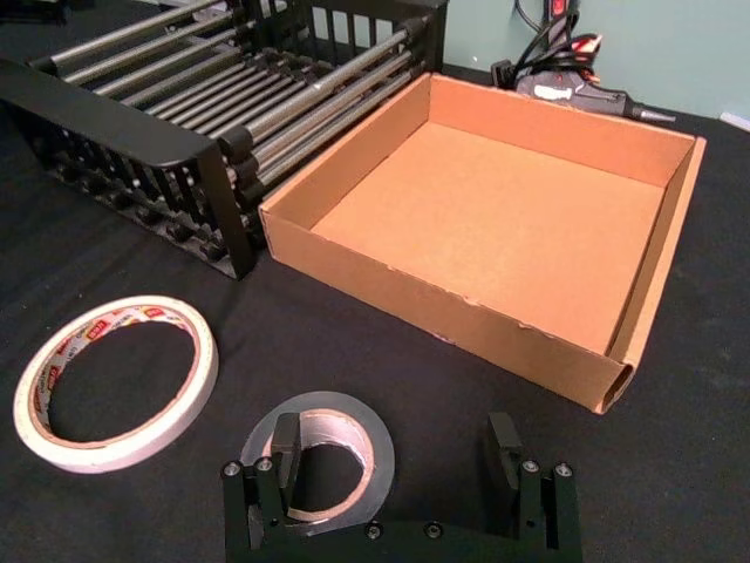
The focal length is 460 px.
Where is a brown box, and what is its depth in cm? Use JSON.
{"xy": [509, 222], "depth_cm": 30.2}
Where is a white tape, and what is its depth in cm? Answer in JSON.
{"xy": [129, 448], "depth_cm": 19.7}
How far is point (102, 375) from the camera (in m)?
0.23
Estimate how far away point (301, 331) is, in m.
0.25
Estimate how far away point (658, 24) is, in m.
0.36
